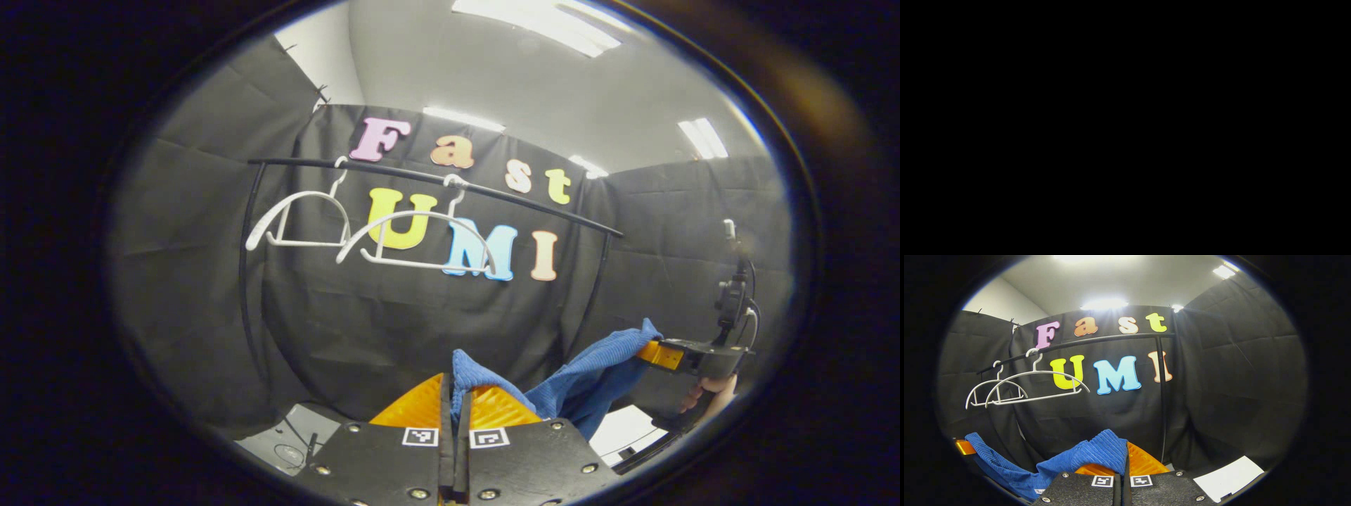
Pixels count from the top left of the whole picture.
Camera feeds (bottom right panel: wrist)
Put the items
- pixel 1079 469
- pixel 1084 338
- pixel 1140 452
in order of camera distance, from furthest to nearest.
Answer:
pixel 1084 338
pixel 1140 452
pixel 1079 469

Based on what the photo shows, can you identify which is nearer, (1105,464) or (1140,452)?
(1105,464)

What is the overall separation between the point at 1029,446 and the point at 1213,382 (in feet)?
5.975

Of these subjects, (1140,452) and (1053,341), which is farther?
(1053,341)

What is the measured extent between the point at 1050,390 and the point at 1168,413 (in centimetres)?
115.2

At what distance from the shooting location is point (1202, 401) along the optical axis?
89.7cm

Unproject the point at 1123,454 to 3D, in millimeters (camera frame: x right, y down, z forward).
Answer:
(-3, 83, 104)

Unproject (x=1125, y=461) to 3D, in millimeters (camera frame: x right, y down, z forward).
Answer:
(-1, 87, 96)

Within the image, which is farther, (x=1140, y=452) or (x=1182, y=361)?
(x=1182, y=361)

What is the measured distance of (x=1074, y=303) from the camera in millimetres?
2431

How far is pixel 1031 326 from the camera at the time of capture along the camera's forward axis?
3.230 ft

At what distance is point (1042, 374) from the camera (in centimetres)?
99.0

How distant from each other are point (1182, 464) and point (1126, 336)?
5.092 ft

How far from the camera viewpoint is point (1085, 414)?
0.986 m

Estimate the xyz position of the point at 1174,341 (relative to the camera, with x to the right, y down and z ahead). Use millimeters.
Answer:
(475, -449, 1144)

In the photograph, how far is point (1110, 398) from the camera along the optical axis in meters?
1.045

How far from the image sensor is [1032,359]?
0.975 m

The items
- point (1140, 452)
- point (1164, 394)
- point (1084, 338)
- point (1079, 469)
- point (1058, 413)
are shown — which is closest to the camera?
point (1079, 469)

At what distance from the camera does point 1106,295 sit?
7.666 feet

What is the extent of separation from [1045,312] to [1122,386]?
3382 millimetres

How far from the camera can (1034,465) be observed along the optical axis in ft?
2.296

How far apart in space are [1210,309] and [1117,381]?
105.0cm

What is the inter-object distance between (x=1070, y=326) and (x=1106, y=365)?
62.8 centimetres
